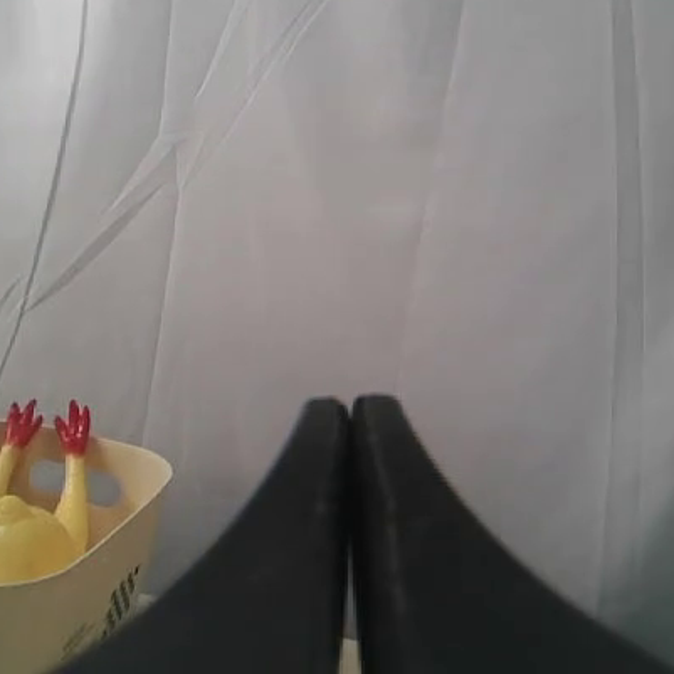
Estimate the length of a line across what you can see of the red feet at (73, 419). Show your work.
Real span ≈ 4.4 cm
Edges: (73, 400), (73, 454)
Span in the image = 454 - 400 = 54 px
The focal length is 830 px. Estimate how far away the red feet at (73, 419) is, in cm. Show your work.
Distance from the camera = focal length × real span / span in the image = 830 × 4.4 / 54 = 67.6 cm
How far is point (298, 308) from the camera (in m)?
0.824
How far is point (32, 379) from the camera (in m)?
0.872
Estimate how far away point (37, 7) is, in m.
0.840
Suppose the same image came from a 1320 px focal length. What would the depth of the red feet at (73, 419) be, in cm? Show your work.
Distance from the camera = focal length × real span / span in the image = 1320 × 4.4 / 54 = 107.6 cm
